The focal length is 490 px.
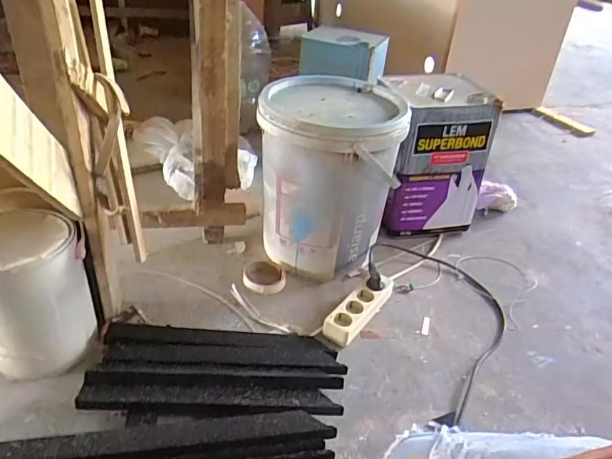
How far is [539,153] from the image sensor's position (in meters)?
1.615

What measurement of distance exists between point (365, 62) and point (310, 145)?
1.841 feet

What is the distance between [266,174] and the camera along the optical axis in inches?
39.95

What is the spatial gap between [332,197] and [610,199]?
3.150 ft

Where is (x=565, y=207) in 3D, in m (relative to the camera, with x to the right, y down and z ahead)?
(0.722, -0.063, 1.375)

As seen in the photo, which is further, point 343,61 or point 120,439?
point 343,61

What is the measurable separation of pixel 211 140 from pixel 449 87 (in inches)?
21.80

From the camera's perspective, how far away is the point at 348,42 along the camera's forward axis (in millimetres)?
1385

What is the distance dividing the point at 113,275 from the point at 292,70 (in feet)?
4.922

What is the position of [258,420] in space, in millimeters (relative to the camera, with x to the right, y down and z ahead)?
(-68, 274, 709)

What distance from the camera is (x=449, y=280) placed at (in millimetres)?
1102

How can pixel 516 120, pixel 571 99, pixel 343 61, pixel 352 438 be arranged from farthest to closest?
pixel 571 99 → pixel 516 120 → pixel 343 61 → pixel 352 438

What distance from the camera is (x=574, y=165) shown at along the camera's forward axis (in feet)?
5.195

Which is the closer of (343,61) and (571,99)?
(343,61)

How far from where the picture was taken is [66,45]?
2.111 ft

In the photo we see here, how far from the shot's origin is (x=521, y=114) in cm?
180.9

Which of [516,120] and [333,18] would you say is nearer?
[516,120]

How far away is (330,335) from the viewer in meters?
0.932

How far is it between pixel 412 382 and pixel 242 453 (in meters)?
0.344

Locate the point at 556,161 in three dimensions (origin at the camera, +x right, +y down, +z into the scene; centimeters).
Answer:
(80.8, -21.9, 159.0)

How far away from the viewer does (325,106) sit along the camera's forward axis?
968 millimetres

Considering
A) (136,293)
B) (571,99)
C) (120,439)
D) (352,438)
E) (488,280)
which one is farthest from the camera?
(571,99)

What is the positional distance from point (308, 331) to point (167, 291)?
305mm
